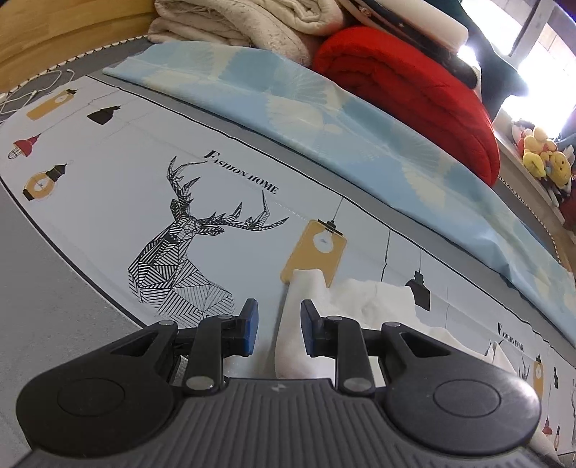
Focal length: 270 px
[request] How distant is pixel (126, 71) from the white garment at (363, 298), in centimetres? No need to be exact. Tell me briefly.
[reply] Straight-line distance, the white garment at (363, 298) to pixel (126, 71): 70 centimetres.
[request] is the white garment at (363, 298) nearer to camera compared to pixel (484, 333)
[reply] Yep
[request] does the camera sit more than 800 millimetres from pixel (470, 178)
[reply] Nope
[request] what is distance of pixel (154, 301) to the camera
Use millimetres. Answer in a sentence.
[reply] Pixel (154, 301) lies at roughly 246 millimetres from the camera.
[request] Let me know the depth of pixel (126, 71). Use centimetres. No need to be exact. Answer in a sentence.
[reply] Pixel (126, 71) is at a depth of 48 centimetres.
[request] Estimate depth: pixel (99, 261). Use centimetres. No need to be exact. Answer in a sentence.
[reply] Pixel (99, 261) is at a depth of 25 centimetres.
